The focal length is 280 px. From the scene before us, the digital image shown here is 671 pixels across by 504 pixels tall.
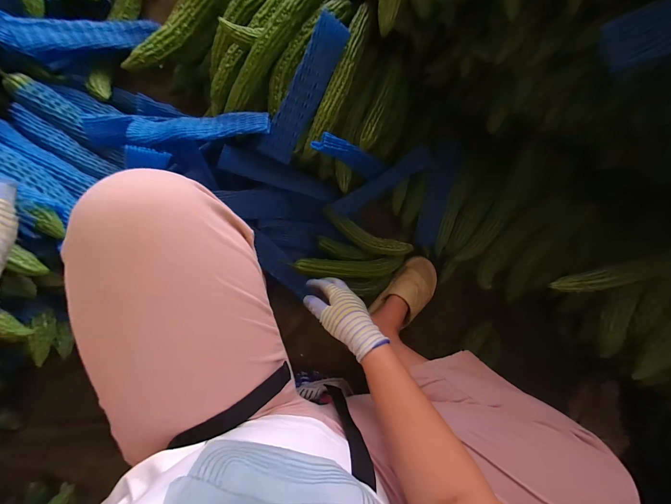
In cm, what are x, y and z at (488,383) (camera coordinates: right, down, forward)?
(24.1, 20.7, 44.4)

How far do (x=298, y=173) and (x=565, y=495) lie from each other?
63.2 cm

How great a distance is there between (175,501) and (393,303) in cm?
45.8

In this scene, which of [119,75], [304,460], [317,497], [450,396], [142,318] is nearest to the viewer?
[317,497]

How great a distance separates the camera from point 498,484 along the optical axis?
0.347 m

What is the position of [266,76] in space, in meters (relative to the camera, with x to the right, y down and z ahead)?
(-0.117, -0.298, 0.479)

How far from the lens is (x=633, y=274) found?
0.428 metres

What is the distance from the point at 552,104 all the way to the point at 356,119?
13.43 inches

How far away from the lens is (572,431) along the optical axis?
0.366 m

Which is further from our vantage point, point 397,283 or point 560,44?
point 397,283

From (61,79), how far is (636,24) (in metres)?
0.897

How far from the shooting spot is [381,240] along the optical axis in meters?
0.611

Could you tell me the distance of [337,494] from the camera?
0.225 metres

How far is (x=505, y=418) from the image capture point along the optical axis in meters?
0.388

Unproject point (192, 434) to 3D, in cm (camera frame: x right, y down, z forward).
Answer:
(-14.7, 18.9, 29.2)

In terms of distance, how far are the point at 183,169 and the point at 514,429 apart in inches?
25.65

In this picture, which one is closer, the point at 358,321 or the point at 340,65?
the point at 358,321

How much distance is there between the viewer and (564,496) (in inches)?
12.97

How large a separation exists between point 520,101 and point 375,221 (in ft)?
1.122

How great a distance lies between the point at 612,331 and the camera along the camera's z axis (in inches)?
17.69

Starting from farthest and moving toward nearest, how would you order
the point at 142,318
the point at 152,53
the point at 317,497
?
the point at 152,53 > the point at 142,318 > the point at 317,497

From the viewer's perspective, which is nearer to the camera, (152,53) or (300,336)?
(152,53)

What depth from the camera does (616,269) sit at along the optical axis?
0.449 m
